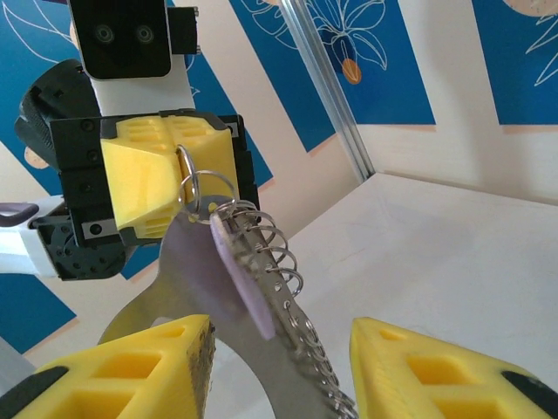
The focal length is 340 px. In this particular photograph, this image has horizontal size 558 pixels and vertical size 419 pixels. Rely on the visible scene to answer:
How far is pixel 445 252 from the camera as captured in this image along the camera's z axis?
554 millimetres

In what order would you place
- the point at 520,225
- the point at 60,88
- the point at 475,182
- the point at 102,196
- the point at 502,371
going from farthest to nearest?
the point at 475,182 → the point at 520,225 → the point at 60,88 → the point at 102,196 → the point at 502,371

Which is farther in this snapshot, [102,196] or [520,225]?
[520,225]

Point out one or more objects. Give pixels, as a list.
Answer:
- keyring [185, 272]

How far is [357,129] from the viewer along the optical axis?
88.2 centimetres

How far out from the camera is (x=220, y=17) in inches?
28.41

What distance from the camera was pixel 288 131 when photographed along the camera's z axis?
83.9cm

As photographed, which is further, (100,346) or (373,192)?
(373,192)

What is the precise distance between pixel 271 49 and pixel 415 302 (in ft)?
2.013

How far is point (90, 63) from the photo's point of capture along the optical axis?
0.168 m

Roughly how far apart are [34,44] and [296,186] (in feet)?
1.977

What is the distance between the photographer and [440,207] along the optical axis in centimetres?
65.3

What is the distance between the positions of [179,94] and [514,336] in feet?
1.454

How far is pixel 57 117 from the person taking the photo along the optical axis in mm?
228

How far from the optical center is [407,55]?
23.96 inches

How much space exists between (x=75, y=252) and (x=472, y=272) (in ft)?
1.642

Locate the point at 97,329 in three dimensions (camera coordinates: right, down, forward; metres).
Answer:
(-0.400, 0.266, 0.754)

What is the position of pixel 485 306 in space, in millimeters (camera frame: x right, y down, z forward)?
(271, 127, 442)
